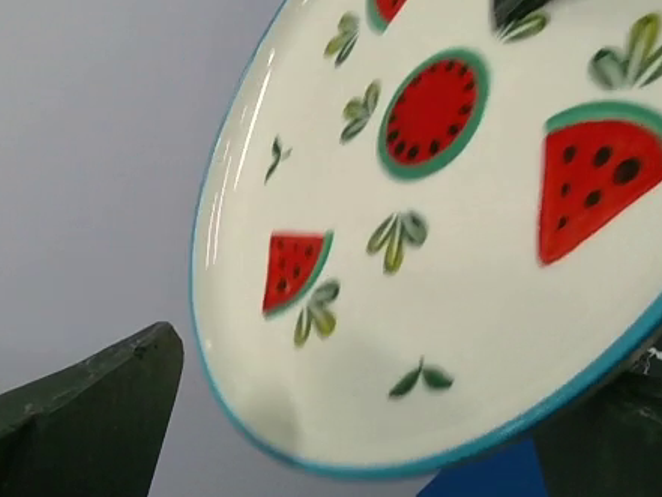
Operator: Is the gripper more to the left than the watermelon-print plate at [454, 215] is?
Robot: yes
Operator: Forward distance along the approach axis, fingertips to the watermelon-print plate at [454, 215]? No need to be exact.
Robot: 0.02 metres
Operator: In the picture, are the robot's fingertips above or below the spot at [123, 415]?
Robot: above
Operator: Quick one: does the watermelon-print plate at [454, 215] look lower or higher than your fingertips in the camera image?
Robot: higher
